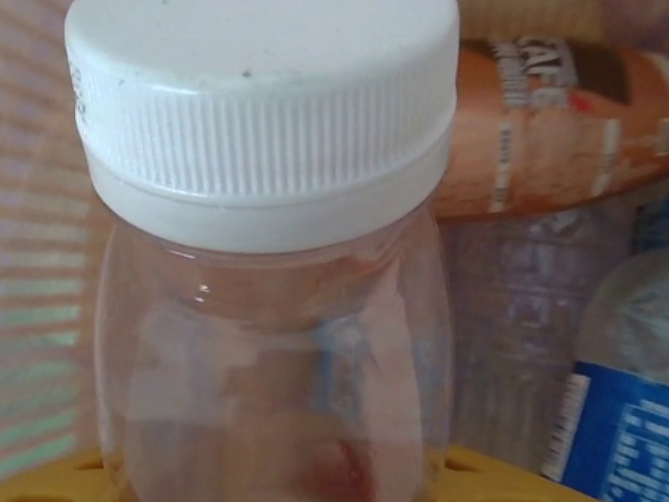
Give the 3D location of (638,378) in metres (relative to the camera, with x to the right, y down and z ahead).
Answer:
(0.093, 0.039, 0.191)

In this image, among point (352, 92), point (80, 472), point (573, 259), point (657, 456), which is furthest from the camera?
point (573, 259)

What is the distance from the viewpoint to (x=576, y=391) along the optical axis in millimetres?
204

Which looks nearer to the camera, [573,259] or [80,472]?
[80,472]

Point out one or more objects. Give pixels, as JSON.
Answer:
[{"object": "clear white-capped bottle", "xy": [268, 271]}]

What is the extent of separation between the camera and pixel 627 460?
185 millimetres

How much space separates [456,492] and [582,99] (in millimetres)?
140

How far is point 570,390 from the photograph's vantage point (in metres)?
0.208

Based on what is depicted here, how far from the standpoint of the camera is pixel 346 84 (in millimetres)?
52

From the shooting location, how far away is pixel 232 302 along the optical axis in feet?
0.229

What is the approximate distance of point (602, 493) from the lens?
18.6cm

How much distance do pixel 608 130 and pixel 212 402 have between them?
0.513ft

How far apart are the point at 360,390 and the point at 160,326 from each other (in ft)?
0.083

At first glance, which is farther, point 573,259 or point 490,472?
point 573,259

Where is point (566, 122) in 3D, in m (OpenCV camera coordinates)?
(0.067, -0.038, 0.179)

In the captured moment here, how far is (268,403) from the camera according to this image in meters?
0.068

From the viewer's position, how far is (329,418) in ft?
0.224

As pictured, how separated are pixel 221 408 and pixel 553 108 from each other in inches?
5.79
